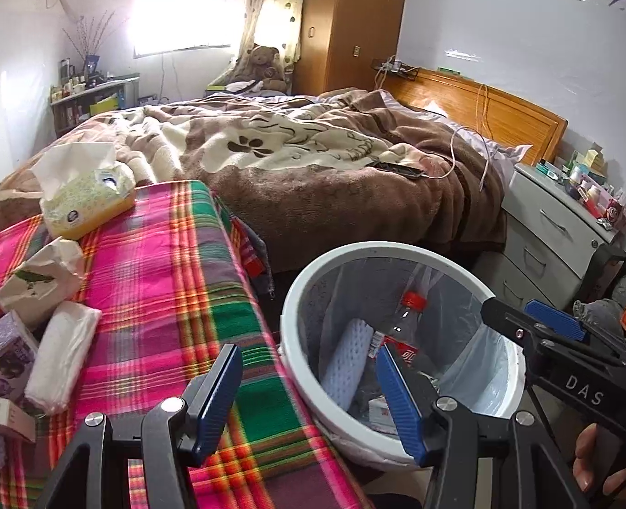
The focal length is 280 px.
Range to pixel (x=173, y=325) in cm?
Somewhere near 20.2 cm.
Camera-to-pixel (x=433, y=426) range in cm?
Pixel (x=433, y=426) sits about 6.5 cm away.
Give me the range from the camera to pixel (x=196, y=81). I need it in cm.
Depth: 202.2 cm.
